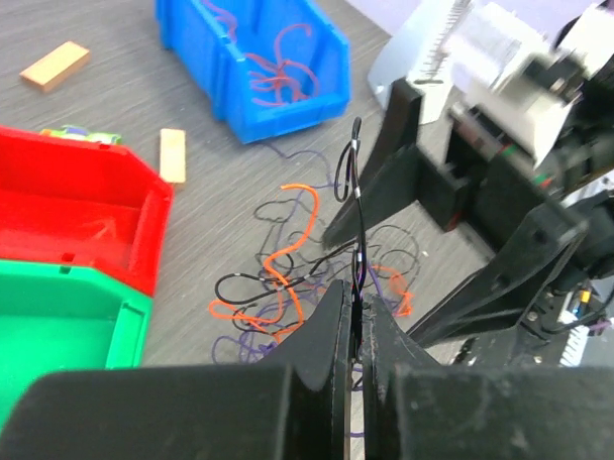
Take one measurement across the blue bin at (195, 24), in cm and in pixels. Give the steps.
Real size ≈ 20.2 cm
Edge pixels: (189, 71), (348, 71)
Size in pixels = 348 - 189 = 159 px
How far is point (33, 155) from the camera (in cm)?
37.0
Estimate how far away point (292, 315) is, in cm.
44.2
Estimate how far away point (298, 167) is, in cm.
54.5
